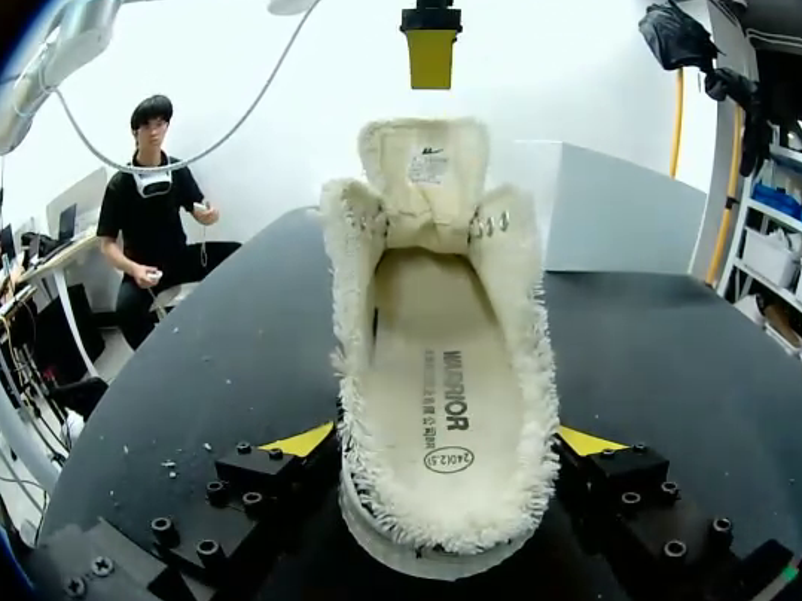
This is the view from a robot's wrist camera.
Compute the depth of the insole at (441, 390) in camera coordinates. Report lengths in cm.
The camera is 13.1 cm from the insole at (441, 390).
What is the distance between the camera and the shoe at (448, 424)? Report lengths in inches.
The camera is 4.6 in from the shoe at (448, 424).
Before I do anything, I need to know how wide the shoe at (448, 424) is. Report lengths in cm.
Around 7.3 cm, I'd say.
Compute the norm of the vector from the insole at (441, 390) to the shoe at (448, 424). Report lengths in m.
Roughly 0.018 m in a straight line.
